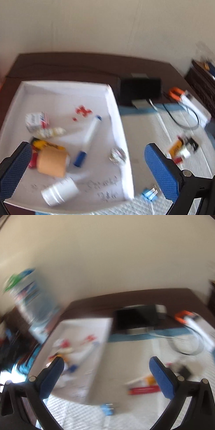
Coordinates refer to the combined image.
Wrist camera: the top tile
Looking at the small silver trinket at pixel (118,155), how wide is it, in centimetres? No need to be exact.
3
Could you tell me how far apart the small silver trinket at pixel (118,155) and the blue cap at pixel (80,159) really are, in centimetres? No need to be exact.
7
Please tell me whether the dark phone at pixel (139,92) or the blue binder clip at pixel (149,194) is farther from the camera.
dark phone
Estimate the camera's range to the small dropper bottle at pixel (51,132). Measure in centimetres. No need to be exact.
28
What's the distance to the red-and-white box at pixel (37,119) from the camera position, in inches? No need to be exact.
11
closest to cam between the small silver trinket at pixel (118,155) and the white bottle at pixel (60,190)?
white bottle
